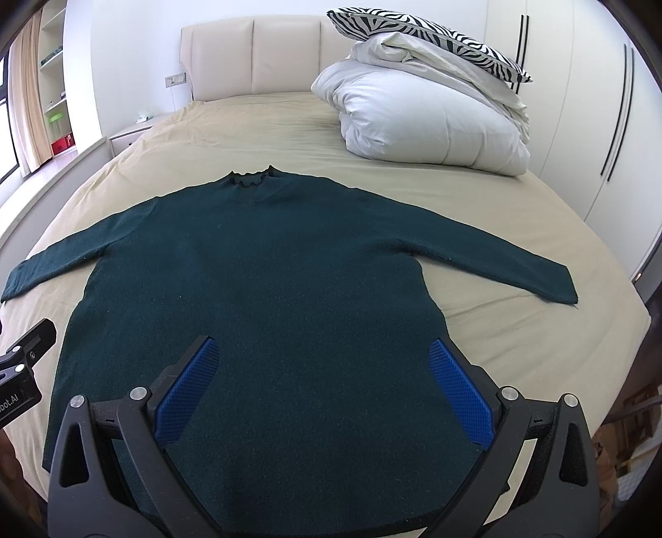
Please report the distance between the lens and the spot at pixel (535, 188). Measure in centimeters. Leave out the unit. 68.0
in the picture how much farther away the spot at pixel (281, 181) is than the spot at pixel (395, 262)
Measure in centimeters. Leave out the unit. 11.8
Which of the spot at pixel (171, 421) and the spot at pixel (419, 205) is at the front, depth-wise? spot at pixel (171, 421)
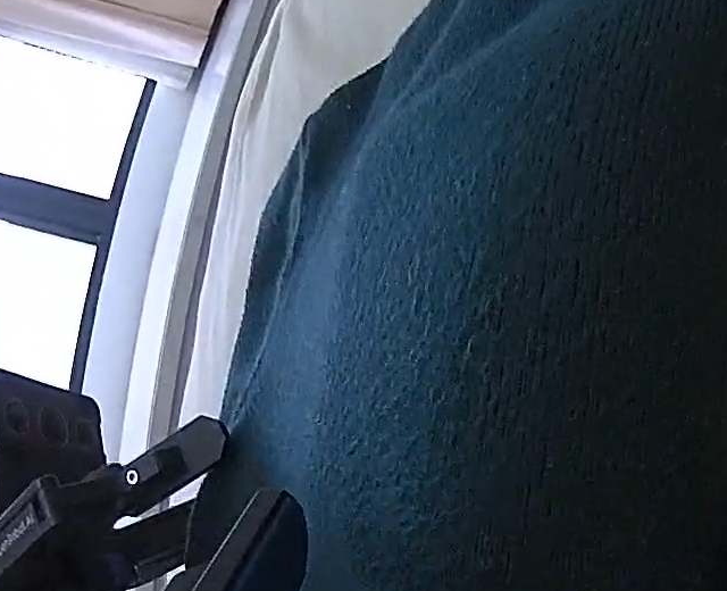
Please report the distance between the lens and the spot at pixel (48, 363). Measure in centimeters. Leave out the unit. 232.2
in the picture how much farther away the spot at pixel (51, 562) is than the spot at pixel (361, 462)
Measure in centimeters. Leave out the unit. 9.6
Which of the spot at pixel (119, 329) and the spot at pixel (680, 584) is at the front, depth-wise? spot at pixel (680, 584)
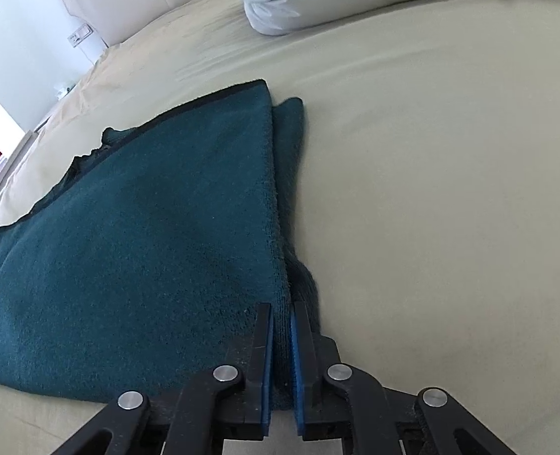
Please report the distance between the lens and the spot at pixel (404, 154). Measure in centimeters. Leave out the unit. 17.7
in the picture how much farther away the spot at pixel (523, 152) is than the spot at pixel (239, 419)
Measure in centimeters. Leave out the unit. 8.1
Which of the spot at pixel (187, 331) and the spot at pixel (91, 141) is at the front, depth-wise? spot at pixel (187, 331)
